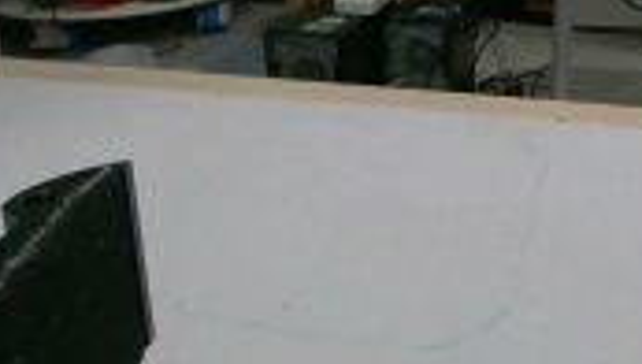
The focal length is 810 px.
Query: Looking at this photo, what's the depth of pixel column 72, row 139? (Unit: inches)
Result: Depth: 17.4 in.
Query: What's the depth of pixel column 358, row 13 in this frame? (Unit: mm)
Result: The camera is 1722 mm from pixel column 358, row 13.
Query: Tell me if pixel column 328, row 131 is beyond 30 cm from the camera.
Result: yes
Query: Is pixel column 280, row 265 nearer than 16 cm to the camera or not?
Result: no
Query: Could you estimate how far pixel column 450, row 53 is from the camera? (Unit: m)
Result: It's about 1.790 m away.
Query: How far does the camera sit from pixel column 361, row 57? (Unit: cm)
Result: Depth: 174.0 cm.
